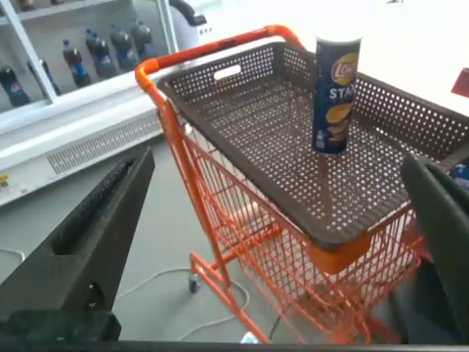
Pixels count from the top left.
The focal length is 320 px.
How wide is the chips can at (x=336, y=95), so I know how far to open the claw? Use a full sentence.

The chips can at (x=336, y=95) measures 5.0 centimetres across.

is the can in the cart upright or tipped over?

standing upright

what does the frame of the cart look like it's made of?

orange painted metal wire

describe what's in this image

A gripper is facing an orange shopping cart with a dark basket holding a blue Lay's Stax can, with dark bottles on a white shelf behind it.

What's the depth of the chips can at (x=336, y=95) in this frame? Use a full sentence.

The chips can at (x=336, y=95) lies at roughly 39.2 centimetres from the camera.

